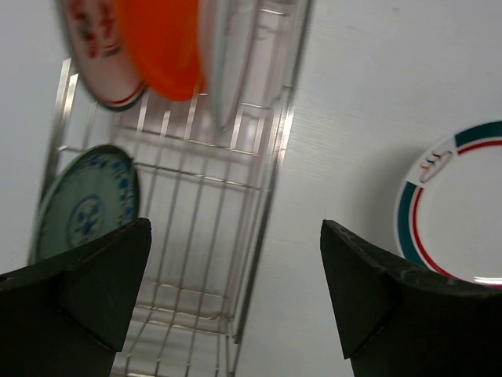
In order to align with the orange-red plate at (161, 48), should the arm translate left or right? left
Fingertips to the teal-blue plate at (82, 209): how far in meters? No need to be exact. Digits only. 0.19
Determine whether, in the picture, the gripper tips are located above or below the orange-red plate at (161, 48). below
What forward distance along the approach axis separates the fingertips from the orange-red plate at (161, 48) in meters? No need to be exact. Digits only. 0.19
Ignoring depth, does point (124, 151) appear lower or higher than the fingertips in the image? higher
